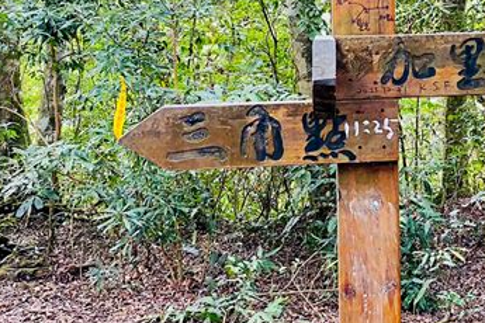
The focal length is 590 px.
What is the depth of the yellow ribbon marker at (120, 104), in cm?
292.5
